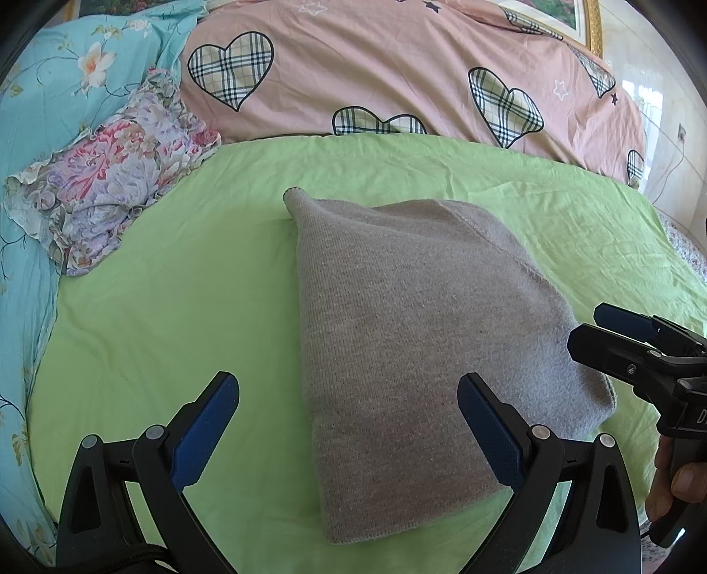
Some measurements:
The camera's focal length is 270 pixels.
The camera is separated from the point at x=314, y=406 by 0.14 m.
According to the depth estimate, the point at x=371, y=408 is 0.13 m from the camera.
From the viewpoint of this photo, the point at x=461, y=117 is 0.45 m away.
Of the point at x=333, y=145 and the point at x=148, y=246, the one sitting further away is the point at x=333, y=145.
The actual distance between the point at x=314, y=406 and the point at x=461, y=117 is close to 0.60 m.
